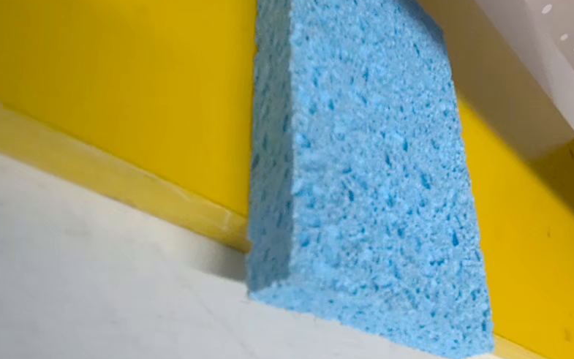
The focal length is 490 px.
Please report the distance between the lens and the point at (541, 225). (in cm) 23.3 centimeters
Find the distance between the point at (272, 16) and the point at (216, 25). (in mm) 14 millimeters
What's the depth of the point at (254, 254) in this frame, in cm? 10.3 centimeters
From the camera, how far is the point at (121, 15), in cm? 11.1 centimeters
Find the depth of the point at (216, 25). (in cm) 12.9 centimeters
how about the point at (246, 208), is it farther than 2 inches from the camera yes
